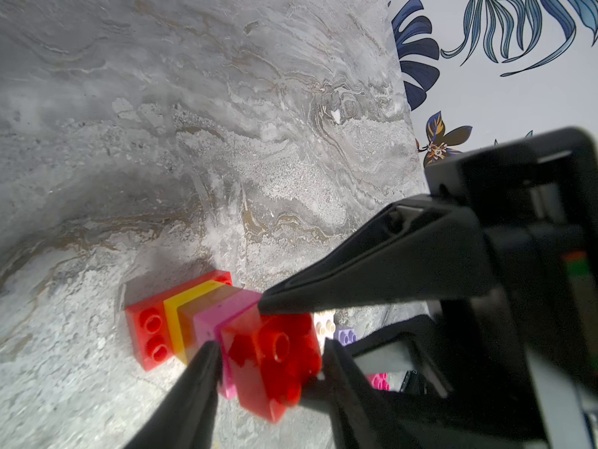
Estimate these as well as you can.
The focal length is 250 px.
> Looking at this photo, would you say the spot at pixel column 352, row 70 is nearer to the camera than the spot at pixel column 503, row 36? Answer in JSON.
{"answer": true}
> From where this photo was taken, how far away is the spot at pixel column 61, row 401? Report lengths in m. No need to be exact. Answer in JSON.
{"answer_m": 0.12}
> If I'm looking through this camera, how far away is the spot at pixel column 205, row 30? Report lengths in m. No need to be exact. Answer in JSON.
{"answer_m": 0.19}
> How far is it from the spot at pixel column 205, row 30 over to the spot at pixel column 352, row 70? Report lengths in m. No need to be exact. Answer in JSON.
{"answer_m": 0.24}
> what depth is the spot at pixel column 114, row 36 at
Report lengths in m. No need to be exact. Answer in JSON.
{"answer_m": 0.14}
> What depth would a depth sensor at the camera report for the spot at pixel column 27, row 67? Report lengths in m. No need to be exact. Answer in JSON.
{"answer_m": 0.11}
> What's the distance from my viewpoint to the spot at pixel column 98, row 246? Report lengths in m. No need to be exact. Answer in JSON.
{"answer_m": 0.13}
